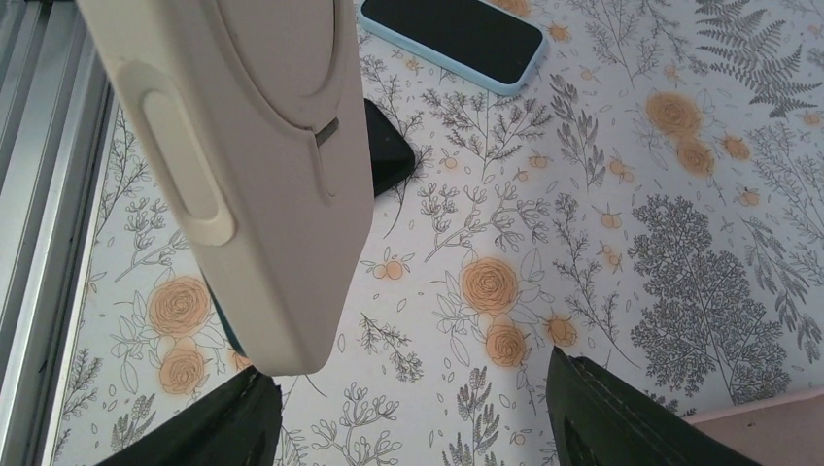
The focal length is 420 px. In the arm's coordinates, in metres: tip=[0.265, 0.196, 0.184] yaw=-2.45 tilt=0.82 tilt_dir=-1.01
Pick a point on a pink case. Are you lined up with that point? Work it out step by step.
Pink case: at (768, 427)
Where the gripper would land, going straight down: (389, 394)
Gap right in the image ~ 0.238 m
Gap up in the image ~ -0.021 m
Image right, in the arm's axes = (cos(yaw), sin(yaw)) = (cos(-2.45), sin(-2.45)) = (-0.770, -0.638)
Image up, in the arm's axes = (-sin(yaw), cos(yaw)) = (0.638, -0.770)
Move = gap right * image right + gap up * image up = 0.238 * (-0.770, -0.638) + (-0.021) * (0.638, -0.770) = (-0.197, -0.136) m
Goal = tip + move = (0.265, 0.196) + (-0.197, -0.136) = (0.068, 0.060) m
Distance to move = sqrt((-0.197)**2 + (-0.136)**2) = 0.239 m
Lined up (within 0.02 m)? 0.239 >= 0.02, so no
